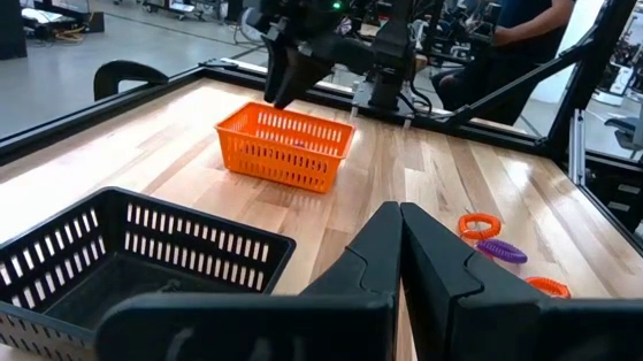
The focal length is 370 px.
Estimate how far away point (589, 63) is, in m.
0.701
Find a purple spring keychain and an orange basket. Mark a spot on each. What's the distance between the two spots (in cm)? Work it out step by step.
Purple spring keychain: at (510, 253), depth ≈ 39.6 cm
Orange basket: at (284, 147), depth ≈ 41.9 cm
Gap across the image ≈ 27.0 cm
Depth gap = 41.9 - 39.6 = 2.3 cm
Distance = √(gap across the image² + depth gap²) = √(27.0² + 2.3²) = 27.1 cm
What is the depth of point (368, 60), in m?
0.395
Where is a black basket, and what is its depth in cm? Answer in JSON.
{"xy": [127, 245], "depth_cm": 29.3}
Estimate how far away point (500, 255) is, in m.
0.394
